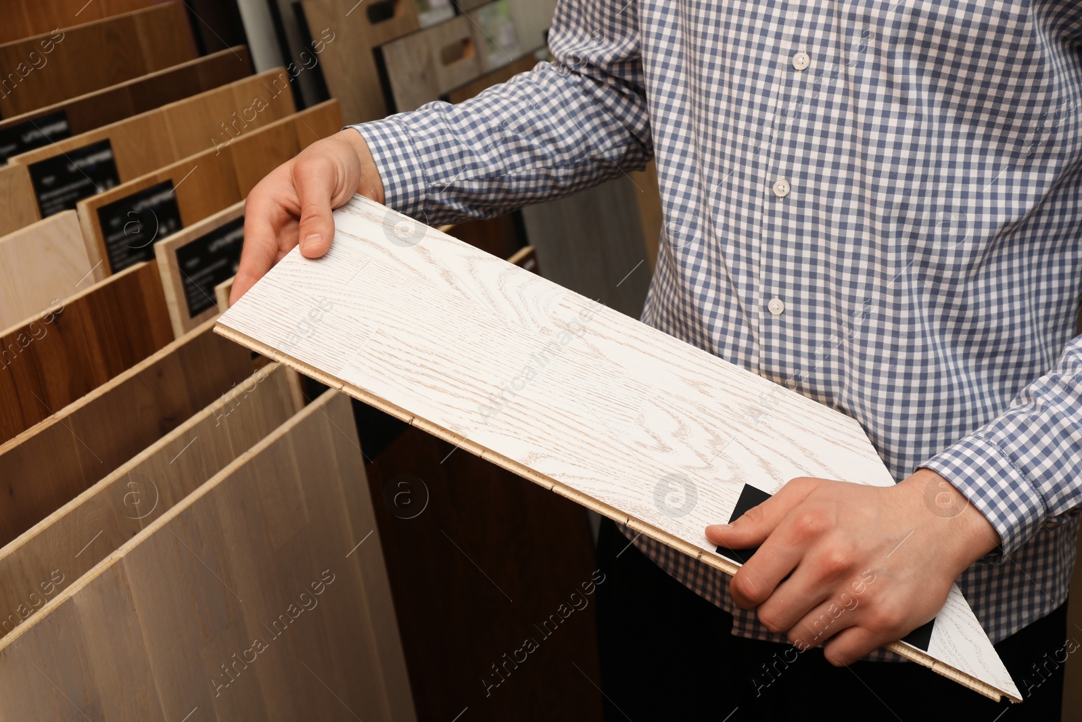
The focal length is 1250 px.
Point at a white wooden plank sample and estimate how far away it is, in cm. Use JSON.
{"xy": [562, 391], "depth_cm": 82.1}
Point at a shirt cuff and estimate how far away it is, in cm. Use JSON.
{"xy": [993, 490], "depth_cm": 75.4}
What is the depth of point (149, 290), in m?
1.14
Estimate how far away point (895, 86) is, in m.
0.83
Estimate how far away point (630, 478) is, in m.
0.79
